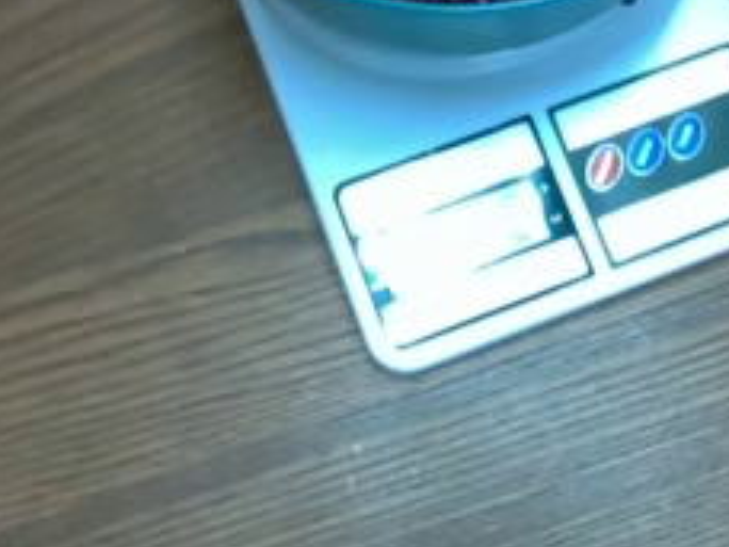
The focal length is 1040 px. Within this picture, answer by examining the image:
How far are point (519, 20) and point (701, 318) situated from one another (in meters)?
0.12

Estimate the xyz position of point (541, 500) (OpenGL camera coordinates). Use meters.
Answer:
(0.056, -0.070, -0.320)

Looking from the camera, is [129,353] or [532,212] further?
[129,353]

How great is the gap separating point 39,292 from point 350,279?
104 millimetres

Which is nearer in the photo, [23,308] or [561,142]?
[561,142]

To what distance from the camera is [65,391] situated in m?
0.34

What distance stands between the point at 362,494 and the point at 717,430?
0.372ft

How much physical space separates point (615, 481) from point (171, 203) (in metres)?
0.17

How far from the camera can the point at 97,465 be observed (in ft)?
1.11

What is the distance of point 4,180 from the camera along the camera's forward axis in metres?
0.36

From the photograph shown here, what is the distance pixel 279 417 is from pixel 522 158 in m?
0.11

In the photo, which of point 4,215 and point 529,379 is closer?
point 529,379

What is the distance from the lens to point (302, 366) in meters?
0.34

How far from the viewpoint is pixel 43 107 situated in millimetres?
370

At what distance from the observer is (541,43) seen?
0.30m

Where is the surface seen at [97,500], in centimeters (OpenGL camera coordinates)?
(-8.1, -7.0, -33.4)

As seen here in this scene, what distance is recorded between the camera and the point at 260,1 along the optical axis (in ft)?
1.12

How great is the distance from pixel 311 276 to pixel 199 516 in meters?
0.08

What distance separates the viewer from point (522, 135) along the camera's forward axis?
32.7cm

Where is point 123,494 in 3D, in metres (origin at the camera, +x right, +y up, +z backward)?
(-0.073, -0.068, -0.334)

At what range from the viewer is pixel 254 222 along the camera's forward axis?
35.2 cm
